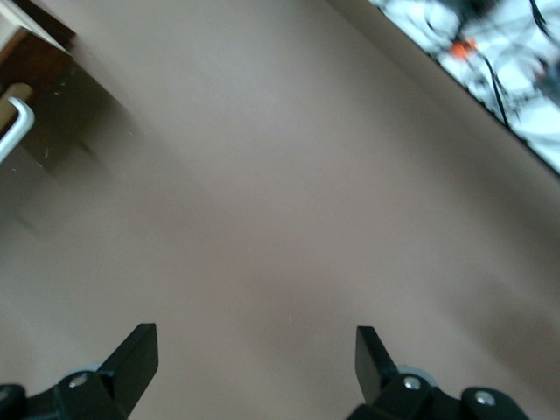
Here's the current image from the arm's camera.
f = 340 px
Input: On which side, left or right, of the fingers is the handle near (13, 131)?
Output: It's left for the handle near (13, 131).
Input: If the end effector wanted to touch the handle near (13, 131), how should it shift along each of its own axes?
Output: You'd move 32.3 cm left, 12.9 cm up and 27.6 cm forward.
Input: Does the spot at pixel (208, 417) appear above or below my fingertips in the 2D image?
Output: The spot at pixel (208, 417) appears below the fingertips in the 2D image.
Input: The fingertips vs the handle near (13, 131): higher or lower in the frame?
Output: In the frame, the fingertips appear lower than the handle near (13, 131).
